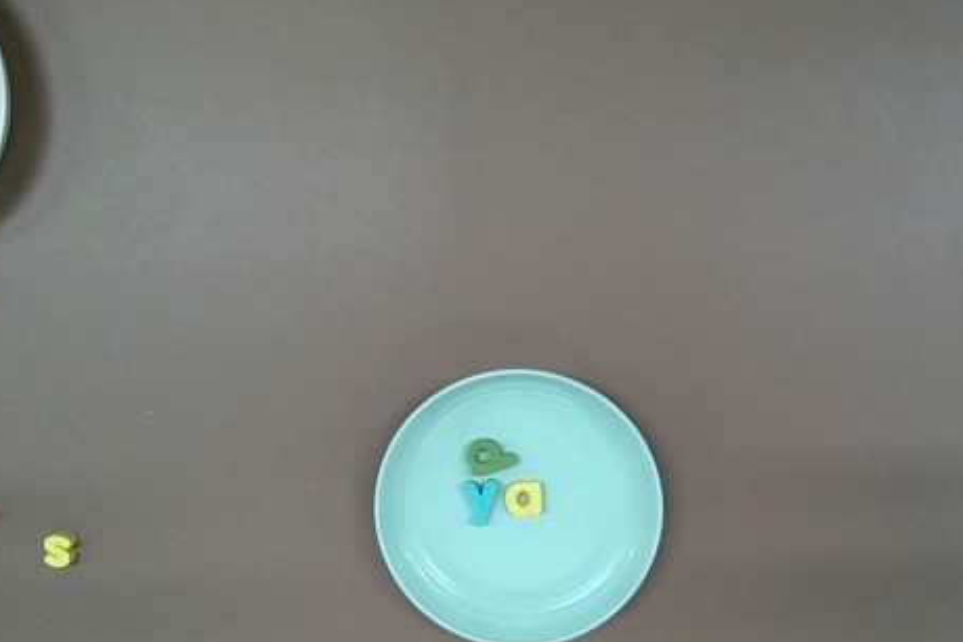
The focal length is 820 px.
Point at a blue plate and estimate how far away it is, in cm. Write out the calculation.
Location: (527, 548)
Edge pixels: (376, 508), (661, 508)
Size in the image = 661 - 376 = 285 px
Actual size: about 19.7 cm
Depth = focal length * actual size / size in the image = 820 * 19.7 / 285 = 56.7 cm
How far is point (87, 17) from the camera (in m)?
0.536
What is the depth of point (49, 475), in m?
0.591
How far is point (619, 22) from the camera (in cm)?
52.7
